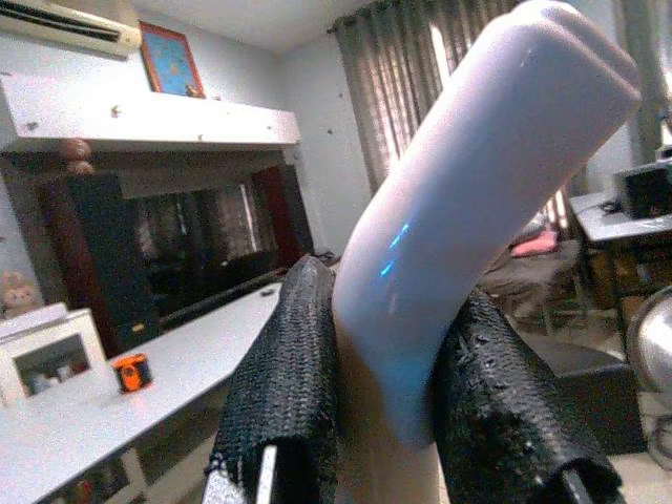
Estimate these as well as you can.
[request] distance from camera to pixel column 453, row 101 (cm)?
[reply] Around 6.8 centimeters
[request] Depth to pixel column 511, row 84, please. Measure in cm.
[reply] Around 6.3 centimeters
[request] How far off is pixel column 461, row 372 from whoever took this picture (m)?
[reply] Around 0.063 meters
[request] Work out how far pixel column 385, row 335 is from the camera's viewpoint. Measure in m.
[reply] Around 0.070 meters
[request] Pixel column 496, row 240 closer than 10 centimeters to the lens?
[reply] Yes
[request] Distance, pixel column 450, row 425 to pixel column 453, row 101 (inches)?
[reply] Around 2.0 inches
